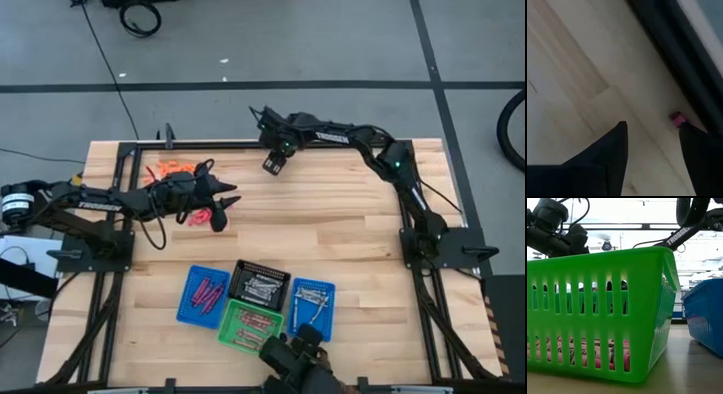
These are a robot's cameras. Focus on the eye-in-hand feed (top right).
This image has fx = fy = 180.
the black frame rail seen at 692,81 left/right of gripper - right
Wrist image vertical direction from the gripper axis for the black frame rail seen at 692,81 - up
